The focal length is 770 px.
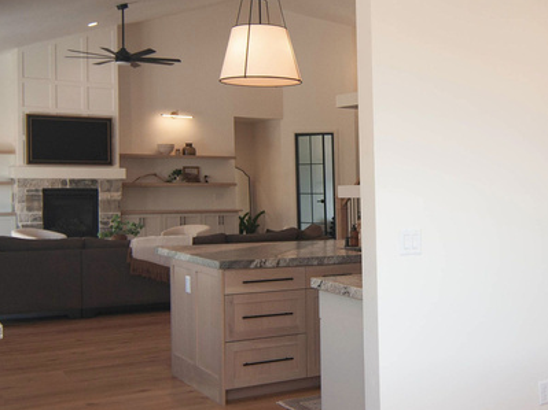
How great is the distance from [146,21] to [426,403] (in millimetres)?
9713

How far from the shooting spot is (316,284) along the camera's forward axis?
11.9ft

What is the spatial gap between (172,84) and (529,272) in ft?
30.5

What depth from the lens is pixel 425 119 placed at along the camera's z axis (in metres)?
3.06

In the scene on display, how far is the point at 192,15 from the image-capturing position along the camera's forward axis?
12.1 m

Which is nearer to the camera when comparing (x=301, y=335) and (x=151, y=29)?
(x=301, y=335)

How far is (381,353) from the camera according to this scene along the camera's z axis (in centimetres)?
296

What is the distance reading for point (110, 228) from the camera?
11.0 m

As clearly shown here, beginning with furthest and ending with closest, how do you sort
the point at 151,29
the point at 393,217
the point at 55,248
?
the point at 151,29, the point at 55,248, the point at 393,217

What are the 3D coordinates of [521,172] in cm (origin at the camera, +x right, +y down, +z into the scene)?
(112, -15, 334)

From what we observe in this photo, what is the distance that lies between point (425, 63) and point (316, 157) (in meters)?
9.25

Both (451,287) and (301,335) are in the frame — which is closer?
(451,287)

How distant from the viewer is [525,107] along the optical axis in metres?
3.35

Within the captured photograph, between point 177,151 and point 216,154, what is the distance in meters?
0.60

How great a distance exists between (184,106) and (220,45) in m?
1.13

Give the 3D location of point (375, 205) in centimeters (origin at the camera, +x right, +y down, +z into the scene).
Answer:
(40, 0, 295)

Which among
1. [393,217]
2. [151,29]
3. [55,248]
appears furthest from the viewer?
[151,29]

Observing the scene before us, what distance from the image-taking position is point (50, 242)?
7.53 meters

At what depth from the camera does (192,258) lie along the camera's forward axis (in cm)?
477

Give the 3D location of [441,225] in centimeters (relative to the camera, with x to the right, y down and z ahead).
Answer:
(69, 9, 310)

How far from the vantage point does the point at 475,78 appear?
3.20 meters

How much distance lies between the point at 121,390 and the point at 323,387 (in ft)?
5.88
